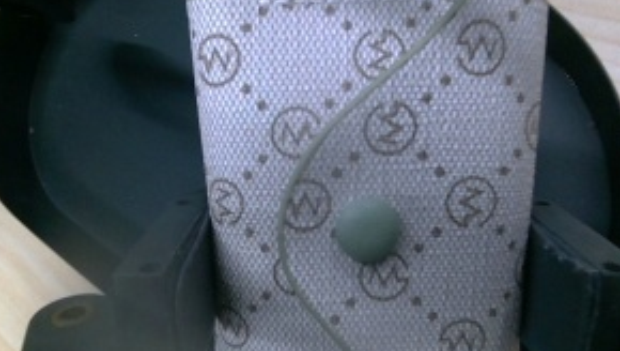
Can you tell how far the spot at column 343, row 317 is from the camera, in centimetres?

Depth: 7.6 cm.

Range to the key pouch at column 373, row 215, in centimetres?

About 7.2 cm.

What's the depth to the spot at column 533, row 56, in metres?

Its depth is about 0.070 m.

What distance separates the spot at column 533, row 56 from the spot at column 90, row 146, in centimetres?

Around 22.2 cm.

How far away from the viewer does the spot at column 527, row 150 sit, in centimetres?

Maybe 7.3 cm.

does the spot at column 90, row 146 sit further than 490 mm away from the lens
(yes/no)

no

